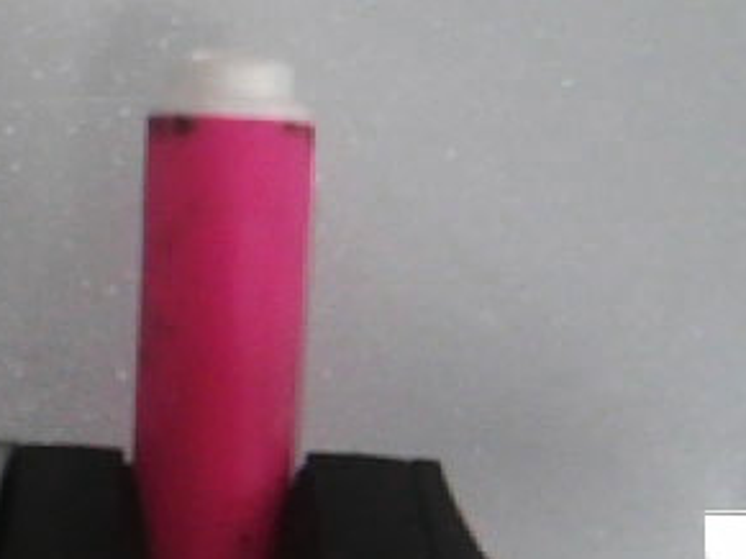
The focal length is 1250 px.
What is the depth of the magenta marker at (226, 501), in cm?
10.7
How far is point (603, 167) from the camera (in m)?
0.152
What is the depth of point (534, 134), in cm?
15.2
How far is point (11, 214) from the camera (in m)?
0.152
